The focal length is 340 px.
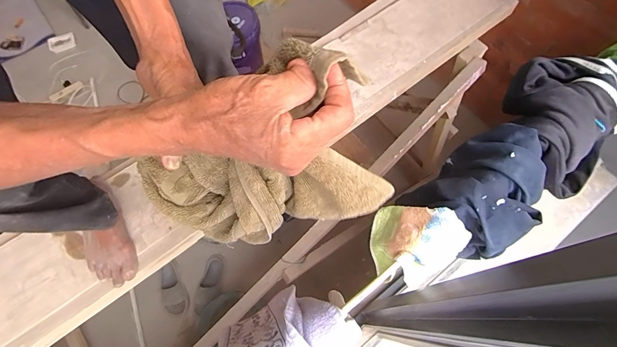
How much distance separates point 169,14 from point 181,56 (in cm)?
3.9

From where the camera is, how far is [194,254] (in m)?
1.648

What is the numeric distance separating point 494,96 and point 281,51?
186.2cm

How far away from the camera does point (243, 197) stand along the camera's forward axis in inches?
14.52

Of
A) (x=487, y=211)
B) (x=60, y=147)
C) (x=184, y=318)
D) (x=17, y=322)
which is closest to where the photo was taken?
(x=60, y=147)

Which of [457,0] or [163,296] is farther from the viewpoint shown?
[163,296]

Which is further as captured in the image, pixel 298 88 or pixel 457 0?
pixel 457 0

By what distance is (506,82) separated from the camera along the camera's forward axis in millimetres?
1651

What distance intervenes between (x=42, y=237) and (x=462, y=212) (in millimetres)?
859

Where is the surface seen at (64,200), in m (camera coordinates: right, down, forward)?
(-0.379, 0.042, 0.521)

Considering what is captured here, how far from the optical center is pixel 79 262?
2.368 ft

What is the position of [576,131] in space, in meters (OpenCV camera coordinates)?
(0.434, -0.067, 0.543)

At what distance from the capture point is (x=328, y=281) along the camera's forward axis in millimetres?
1692

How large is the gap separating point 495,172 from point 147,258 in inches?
27.56

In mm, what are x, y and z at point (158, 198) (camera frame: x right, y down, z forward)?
(-163, 28, 364)

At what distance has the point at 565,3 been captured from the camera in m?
1.255

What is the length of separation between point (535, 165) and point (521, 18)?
3.978ft

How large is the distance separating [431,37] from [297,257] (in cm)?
77.4

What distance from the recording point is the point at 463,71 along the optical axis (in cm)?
99.9

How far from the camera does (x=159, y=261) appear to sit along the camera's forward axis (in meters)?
0.749

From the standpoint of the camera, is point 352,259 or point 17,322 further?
point 352,259

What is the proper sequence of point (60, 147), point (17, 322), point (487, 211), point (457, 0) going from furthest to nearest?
point (457, 0) > point (17, 322) > point (487, 211) > point (60, 147)

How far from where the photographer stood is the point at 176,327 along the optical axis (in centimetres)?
154.2
